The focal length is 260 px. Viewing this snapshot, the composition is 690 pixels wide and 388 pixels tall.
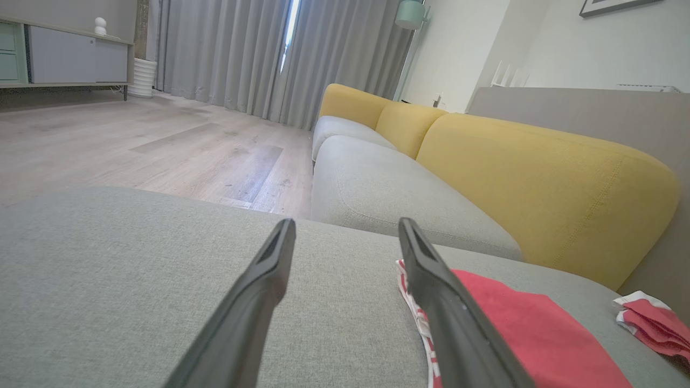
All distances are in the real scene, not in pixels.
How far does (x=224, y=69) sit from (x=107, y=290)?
3.740 metres

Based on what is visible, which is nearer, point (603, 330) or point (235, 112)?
point (603, 330)

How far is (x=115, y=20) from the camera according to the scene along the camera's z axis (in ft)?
7.396

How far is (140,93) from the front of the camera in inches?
100.71

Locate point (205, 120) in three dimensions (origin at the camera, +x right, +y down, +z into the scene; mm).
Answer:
(-1308, -795, 2457)

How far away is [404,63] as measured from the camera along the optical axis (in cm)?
338.8

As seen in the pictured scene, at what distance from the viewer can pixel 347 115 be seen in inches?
108.01

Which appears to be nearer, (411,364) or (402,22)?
(411,364)

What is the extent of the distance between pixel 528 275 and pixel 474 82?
170.6 centimetres

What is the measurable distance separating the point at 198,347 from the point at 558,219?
0.886m

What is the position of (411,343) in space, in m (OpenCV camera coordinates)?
(0.060, 0.125, 0.235)

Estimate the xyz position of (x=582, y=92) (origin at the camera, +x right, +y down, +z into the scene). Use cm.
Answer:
(95.7, -45.2, 101.3)

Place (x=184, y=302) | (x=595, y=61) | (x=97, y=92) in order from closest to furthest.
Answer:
(x=184, y=302) → (x=595, y=61) → (x=97, y=92)

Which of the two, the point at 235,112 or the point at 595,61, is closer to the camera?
the point at 595,61

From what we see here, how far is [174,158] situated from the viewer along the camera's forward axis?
1.441 metres

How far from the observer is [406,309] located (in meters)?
0.275

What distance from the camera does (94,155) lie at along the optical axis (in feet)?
3.949

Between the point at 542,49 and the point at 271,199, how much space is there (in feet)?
6.153

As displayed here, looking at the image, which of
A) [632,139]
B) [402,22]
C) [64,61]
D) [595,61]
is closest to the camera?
[632,139]

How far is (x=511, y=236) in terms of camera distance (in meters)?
0.768

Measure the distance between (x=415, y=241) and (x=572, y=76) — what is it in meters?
1.876

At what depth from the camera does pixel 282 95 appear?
3.404 metres

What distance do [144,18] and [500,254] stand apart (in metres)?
3.489
